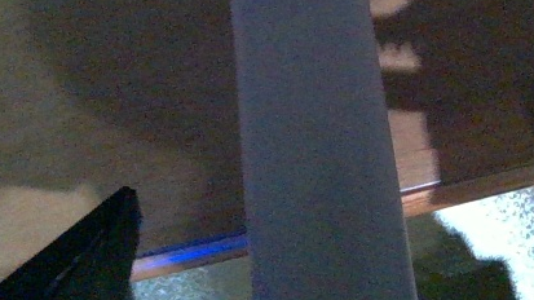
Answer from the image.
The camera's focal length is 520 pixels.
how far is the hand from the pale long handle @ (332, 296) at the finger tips 0.025 meters.
